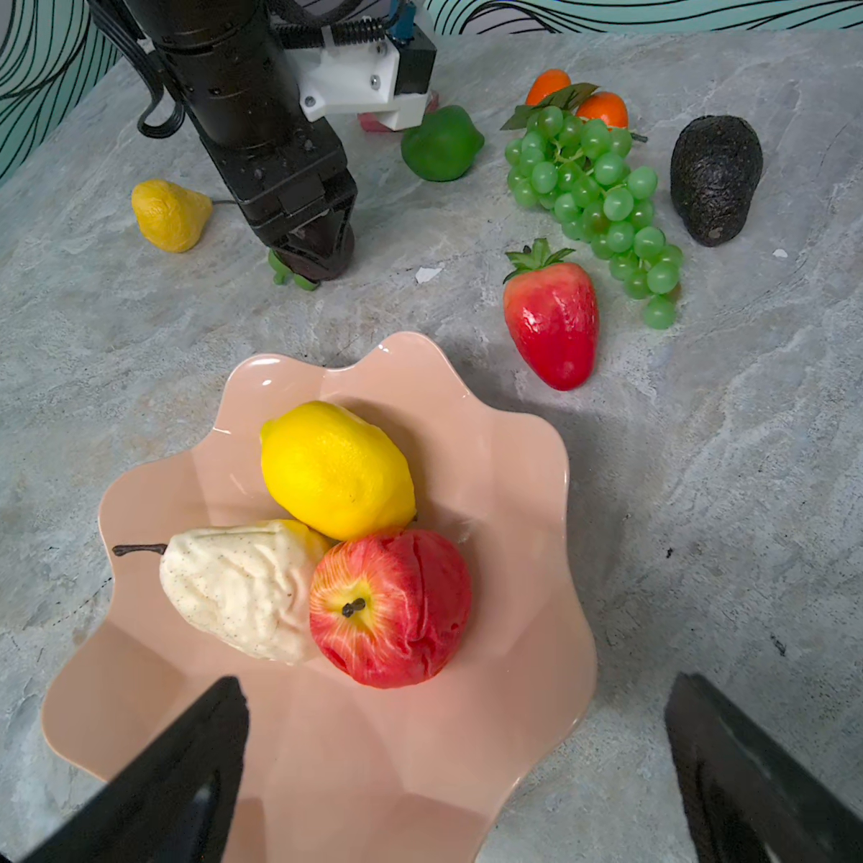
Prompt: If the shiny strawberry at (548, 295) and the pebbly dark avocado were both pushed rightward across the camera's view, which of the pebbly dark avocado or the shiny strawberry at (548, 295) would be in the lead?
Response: The pebbly dark avocado.

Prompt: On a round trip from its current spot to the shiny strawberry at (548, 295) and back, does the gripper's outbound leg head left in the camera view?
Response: No.

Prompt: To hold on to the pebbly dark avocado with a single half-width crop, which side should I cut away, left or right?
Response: Left.

